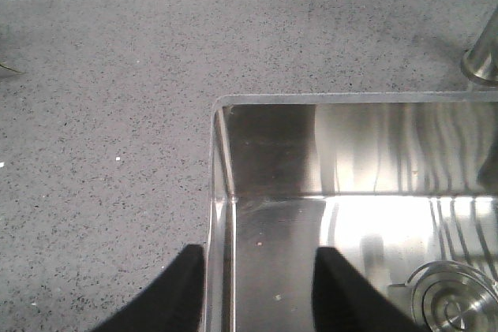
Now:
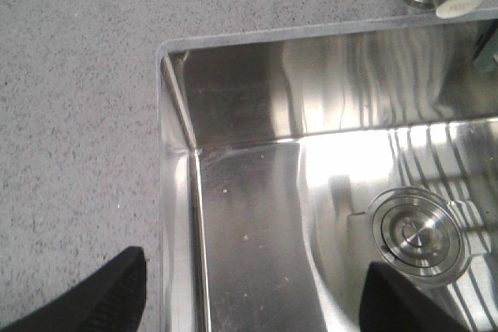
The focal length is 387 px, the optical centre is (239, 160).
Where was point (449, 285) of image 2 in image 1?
out of view
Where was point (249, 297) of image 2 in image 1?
out of view
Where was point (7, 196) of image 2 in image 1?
[55, 241]
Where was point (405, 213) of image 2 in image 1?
[449, 290]
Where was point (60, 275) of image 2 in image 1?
out of view
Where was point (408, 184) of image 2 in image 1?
[449, 259]
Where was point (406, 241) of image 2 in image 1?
[448, 322]
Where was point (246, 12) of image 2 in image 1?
[303, 73]
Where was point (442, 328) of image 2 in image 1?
on the gripper
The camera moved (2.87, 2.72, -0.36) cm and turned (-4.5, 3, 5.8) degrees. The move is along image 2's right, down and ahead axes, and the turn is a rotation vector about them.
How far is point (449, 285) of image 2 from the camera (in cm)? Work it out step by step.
In image 1: out of view, so can't triangulate
Estimated depth ≈ 48.8 cm
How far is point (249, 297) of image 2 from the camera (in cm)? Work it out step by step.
In image 1: out of view, so can't triangulate
Estimated depth ≈ 47.3 cm
